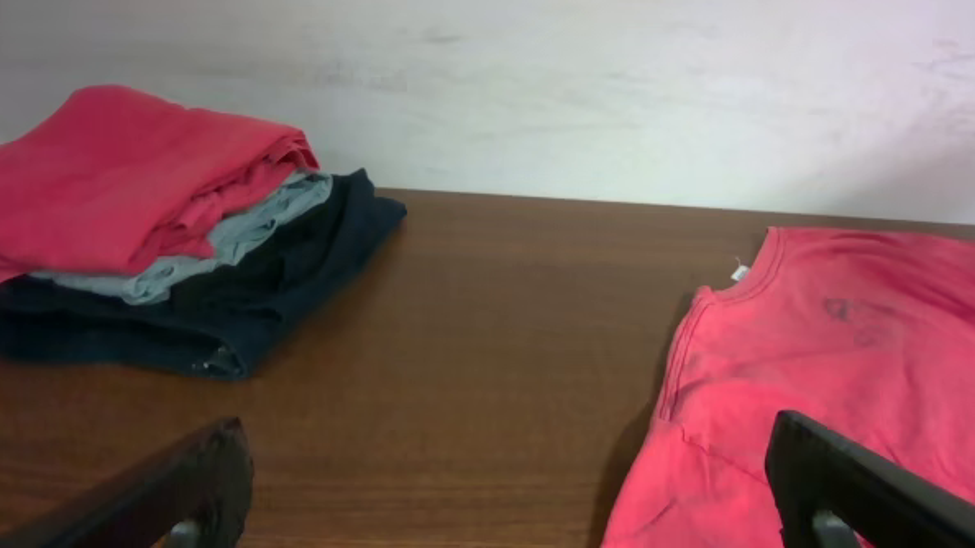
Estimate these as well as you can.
L/R offset to the wrinkled cloth @ column 54, row 324 from the tips? Tell me briefly.
Maybe 11.8 in left.
In the direction the gripper is pointing, how far off is the grey garment @ column 240, row 233? Tell me briefly.
Something like 11.5 in.
Suppose you drive the end effector forward by 4 in. Would you still come up short of the wrinkled cloth @ column 54, row 324?
yes
How far across, left or right, is the grey garment @ column 240, row 233 from the jaws? Tell me briefly.
8.1 in left, more or less.
